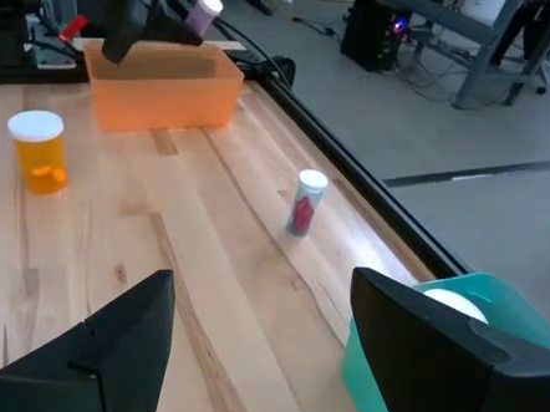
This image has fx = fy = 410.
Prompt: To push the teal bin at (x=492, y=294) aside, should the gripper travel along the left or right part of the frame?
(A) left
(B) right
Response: B

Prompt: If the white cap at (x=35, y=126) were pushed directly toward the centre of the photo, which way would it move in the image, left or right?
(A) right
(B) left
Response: A

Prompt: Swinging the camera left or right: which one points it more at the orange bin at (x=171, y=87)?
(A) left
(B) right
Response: A

